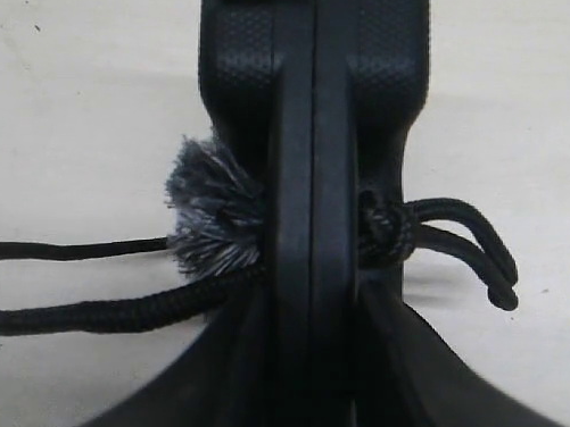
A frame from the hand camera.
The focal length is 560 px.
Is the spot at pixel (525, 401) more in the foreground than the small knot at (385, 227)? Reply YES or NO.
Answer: NO.
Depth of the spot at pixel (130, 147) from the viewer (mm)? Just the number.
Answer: 358
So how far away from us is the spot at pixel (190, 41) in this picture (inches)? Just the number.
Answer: 14.6
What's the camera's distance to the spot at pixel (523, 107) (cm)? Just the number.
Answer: 36.2
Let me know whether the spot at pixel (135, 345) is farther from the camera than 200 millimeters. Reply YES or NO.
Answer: YES.
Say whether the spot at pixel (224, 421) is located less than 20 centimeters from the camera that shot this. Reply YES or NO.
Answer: YES.
